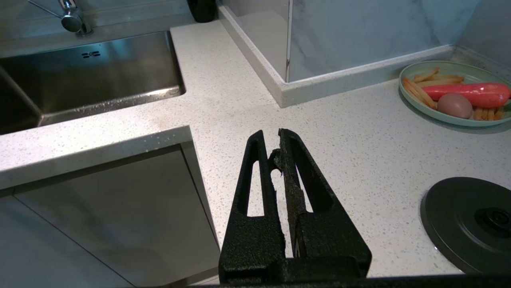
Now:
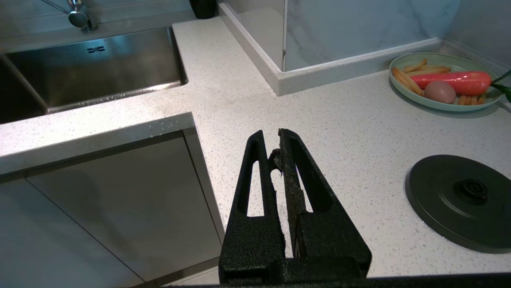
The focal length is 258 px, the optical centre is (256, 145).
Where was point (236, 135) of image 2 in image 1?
[236, 151]
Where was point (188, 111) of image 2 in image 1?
[185, 124]
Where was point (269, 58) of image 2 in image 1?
[272, 67]
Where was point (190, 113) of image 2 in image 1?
[187, 127]
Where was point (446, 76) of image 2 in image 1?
[461, 88]
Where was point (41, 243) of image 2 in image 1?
[32, 259]
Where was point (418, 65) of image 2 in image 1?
[429, 74]
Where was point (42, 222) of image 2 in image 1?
[33, 238]
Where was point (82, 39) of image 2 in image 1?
[76, 44]
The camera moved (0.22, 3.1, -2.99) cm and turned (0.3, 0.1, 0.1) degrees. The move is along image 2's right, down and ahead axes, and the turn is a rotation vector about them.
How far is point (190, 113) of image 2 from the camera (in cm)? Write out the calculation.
Same point in image 1: (187, 127)
Lens distortion: small
Without the rotation = (187, 127) rotated by (-0.3, -0.1, -0.1) degrees = (187, 128)
Disparity in y = 128 - 113 = 15 px
Pixels from centre = 128 - 145 = -17 px
Depth = (focal length * move down - pixels from centre * move ahead) / disparity = (258 * 3.1 - (-17) * (-2.99)) / 15 = (799.8 - 50.83) / 15 = 748.97 / 15 = 49.9 cm
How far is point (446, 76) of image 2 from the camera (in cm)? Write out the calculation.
Same point in image 1: (461, 88)
Lens distortion: small
Without the rotation = (461, 88) rotated by (-0.3, -0.1, -0.1) degrees = (460, 89)
Disparity in x = 460 - 446 = 14 px
Pixels from centre = 460 - 256 = 204 px
Depth = (focal length * move right - pixels from centre * move ahead) / disparity = (258 * 0.22 - 204 * (-2.99)) / 14 = (56.76 - (-609.96)) / 14 = 666.72 / 14 = 47.6 cm
